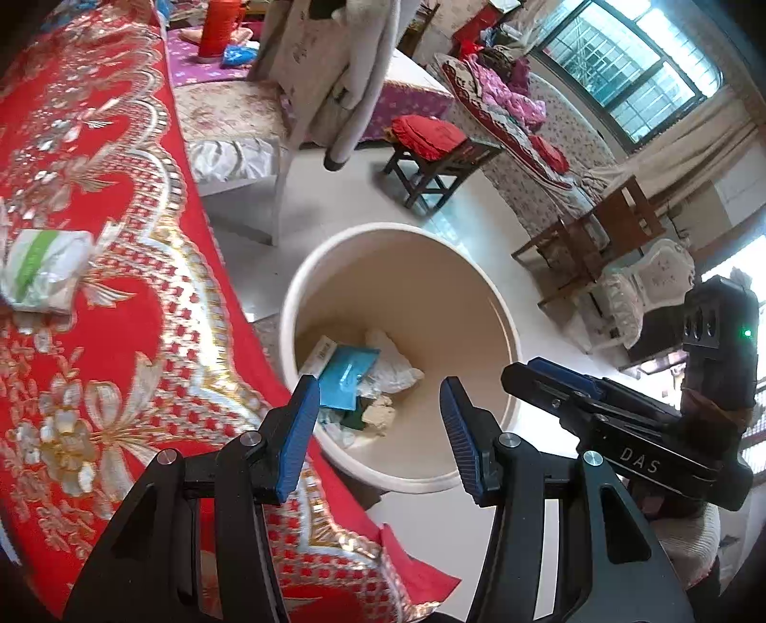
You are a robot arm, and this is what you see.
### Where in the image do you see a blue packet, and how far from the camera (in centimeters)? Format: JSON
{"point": [347, 376], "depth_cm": 43.0}

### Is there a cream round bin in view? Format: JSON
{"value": true}

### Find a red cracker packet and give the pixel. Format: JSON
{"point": null}

